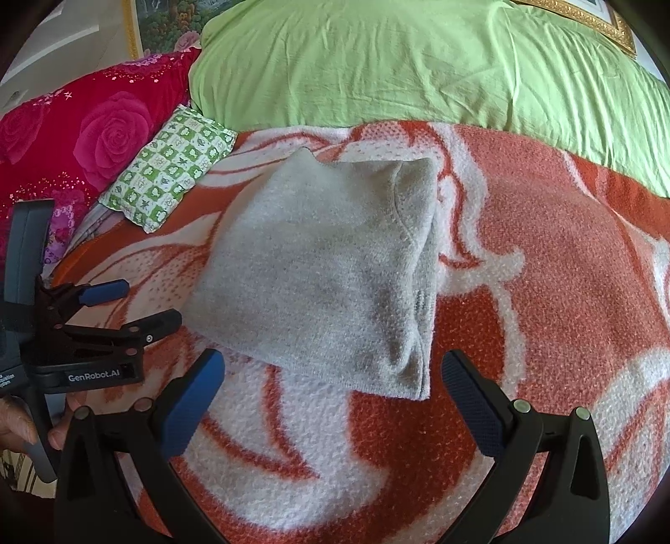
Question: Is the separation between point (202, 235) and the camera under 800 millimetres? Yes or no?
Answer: Yes

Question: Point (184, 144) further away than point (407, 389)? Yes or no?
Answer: Yes

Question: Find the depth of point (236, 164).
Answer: 542 millimetres

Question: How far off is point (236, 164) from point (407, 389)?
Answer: 586 millimetres

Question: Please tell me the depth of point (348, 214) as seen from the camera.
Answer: 239 millimetres

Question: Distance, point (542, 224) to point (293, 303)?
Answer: 321 millimetres

